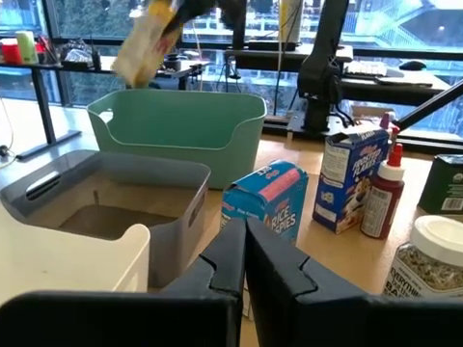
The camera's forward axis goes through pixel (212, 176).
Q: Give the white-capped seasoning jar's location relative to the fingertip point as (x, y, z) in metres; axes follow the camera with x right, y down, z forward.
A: (0.146, 0.040, 0.107)
